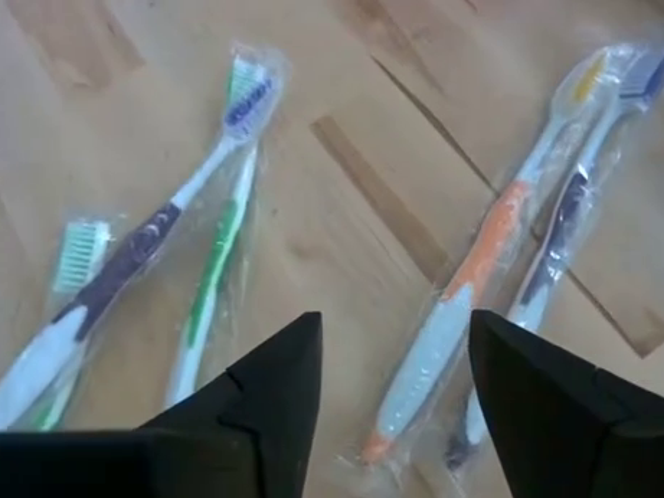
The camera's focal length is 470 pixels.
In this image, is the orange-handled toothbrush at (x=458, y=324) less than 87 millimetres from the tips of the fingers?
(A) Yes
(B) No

(A)

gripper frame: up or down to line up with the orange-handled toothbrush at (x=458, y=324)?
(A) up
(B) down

(B)

